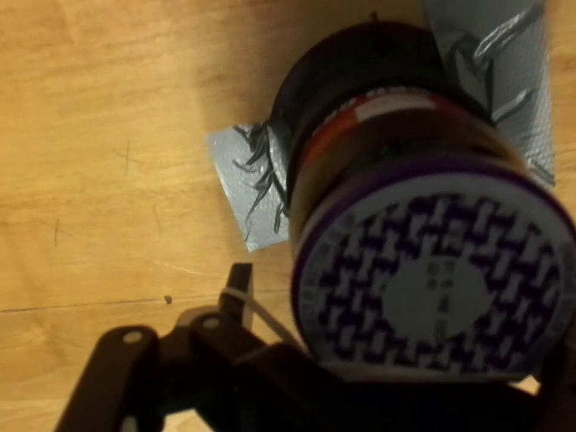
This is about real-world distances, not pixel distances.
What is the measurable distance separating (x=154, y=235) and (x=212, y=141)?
2.71 inches

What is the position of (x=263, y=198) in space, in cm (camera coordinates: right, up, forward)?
(-1.3, 0.9, 23.9)

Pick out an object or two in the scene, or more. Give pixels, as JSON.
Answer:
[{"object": "elastic", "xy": [269, 315]}]

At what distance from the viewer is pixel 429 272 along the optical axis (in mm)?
99

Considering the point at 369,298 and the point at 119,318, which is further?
the point at 119,318

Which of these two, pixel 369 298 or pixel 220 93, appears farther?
pixel 220 93

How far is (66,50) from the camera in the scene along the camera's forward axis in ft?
0.703

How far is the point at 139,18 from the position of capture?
206 millimetres

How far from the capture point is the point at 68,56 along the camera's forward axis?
216mm

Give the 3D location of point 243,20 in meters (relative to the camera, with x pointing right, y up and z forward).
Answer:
(-0.021, 0.090, 0.203)

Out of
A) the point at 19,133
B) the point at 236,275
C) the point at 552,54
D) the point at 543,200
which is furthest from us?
the point at 19,133

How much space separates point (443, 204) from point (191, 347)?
7.0 centimetres

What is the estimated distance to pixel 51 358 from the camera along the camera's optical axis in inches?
11.91

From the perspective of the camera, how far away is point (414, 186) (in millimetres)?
90

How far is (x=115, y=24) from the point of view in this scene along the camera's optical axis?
20.8 centimetres

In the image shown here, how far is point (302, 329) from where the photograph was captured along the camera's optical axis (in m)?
0.106

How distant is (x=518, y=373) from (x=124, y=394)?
0.091 meters
